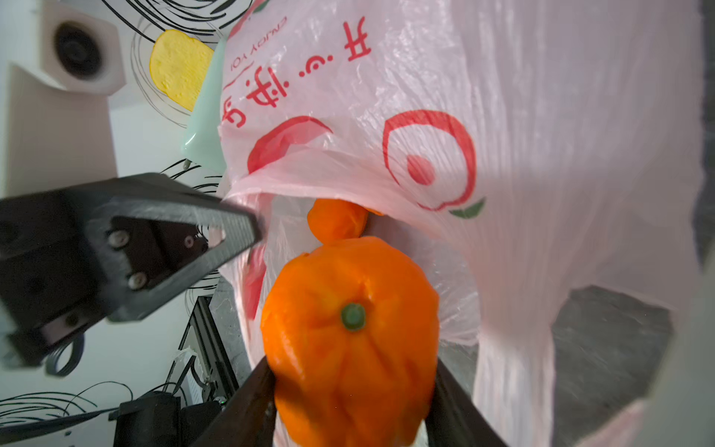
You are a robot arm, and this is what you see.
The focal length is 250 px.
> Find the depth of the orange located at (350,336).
70 millimetres
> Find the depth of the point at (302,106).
158 millimetres
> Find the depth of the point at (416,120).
124 millimetres
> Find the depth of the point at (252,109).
167 millimetres
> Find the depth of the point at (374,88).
126 millimetres
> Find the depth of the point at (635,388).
146 millimetres
